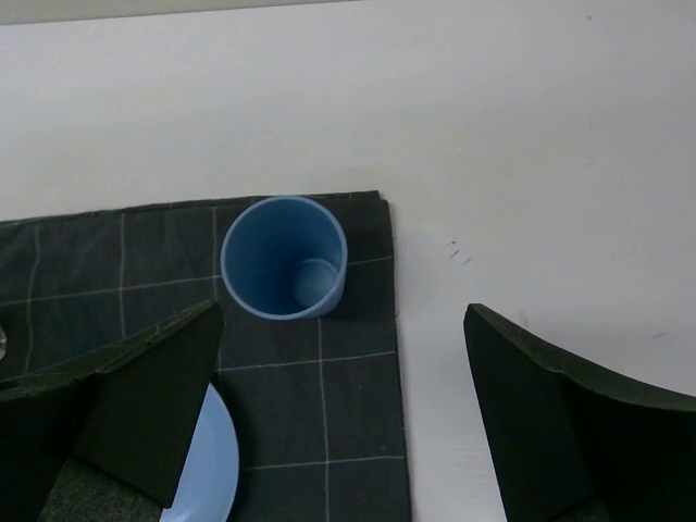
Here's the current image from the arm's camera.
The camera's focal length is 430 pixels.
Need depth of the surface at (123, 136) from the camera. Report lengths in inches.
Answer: ~18.2 in
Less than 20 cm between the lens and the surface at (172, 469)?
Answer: yes
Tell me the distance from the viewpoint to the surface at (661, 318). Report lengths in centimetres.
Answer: ~38.8 cm
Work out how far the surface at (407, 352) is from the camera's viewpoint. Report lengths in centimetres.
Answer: ~39.8 cm
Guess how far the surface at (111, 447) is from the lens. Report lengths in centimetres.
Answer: ~8.5 cm
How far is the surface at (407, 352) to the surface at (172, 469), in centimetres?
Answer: ~30.3 cm
